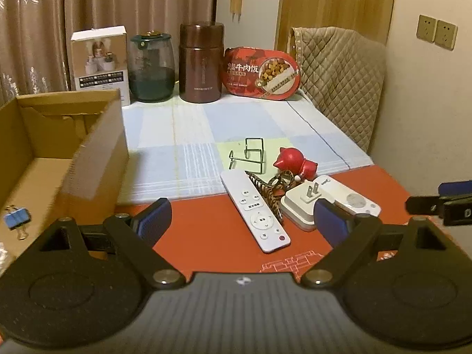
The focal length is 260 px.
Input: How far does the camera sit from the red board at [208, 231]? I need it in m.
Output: 0.314 m or so.
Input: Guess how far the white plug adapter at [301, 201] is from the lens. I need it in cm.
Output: Roughly 33.2 cm.
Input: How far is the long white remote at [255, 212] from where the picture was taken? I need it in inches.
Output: Looks like 13.0 in.
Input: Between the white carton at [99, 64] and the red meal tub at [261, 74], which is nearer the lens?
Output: The white carton is closer.
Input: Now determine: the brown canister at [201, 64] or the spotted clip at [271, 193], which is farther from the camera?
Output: My answer is the brown canister.
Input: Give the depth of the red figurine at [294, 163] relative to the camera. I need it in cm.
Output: Close to 39.9 cm.
